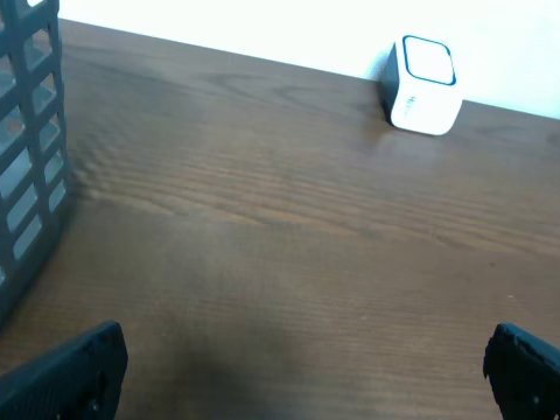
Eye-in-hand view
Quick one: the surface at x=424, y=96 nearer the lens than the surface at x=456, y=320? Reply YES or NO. NO
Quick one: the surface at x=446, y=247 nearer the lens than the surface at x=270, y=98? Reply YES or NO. YES
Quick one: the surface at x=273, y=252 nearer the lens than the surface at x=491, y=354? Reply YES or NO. NO
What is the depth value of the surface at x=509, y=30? Around 53.4 cm
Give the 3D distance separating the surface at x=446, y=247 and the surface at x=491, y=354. Around 27.6 cm
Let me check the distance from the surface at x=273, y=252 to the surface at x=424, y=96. Around 29.7 cm
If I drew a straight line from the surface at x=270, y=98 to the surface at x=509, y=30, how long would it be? Around 37.4 cm
